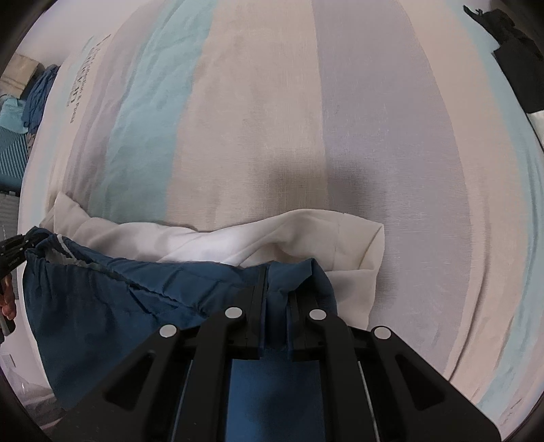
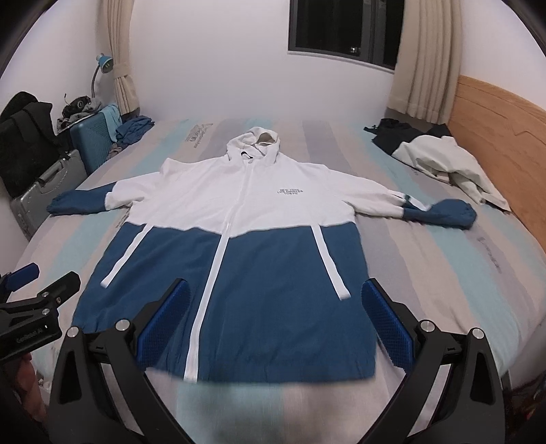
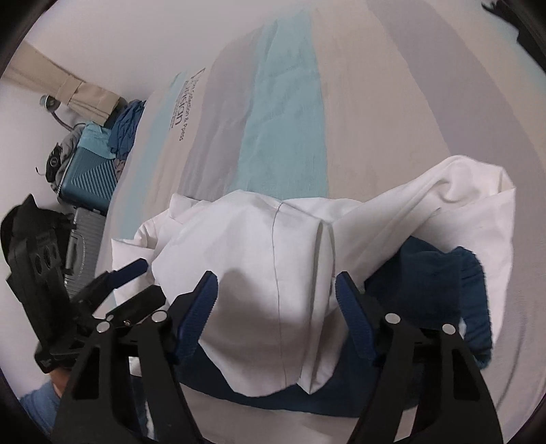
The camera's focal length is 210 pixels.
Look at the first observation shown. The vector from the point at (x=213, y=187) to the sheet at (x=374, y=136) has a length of 13.3 cm.
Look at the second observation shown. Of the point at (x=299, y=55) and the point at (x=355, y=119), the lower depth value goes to the point at (x=299, y=55).
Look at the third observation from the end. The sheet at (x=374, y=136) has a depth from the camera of 14.1 cm.
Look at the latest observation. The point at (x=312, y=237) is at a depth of 13.9 cm.
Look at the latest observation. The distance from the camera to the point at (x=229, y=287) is 14.1 cm.
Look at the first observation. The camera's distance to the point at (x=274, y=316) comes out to 8.5 cm.
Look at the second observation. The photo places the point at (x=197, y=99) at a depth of 100.1 cm.
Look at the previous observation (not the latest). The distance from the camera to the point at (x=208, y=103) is 102.1 cm.
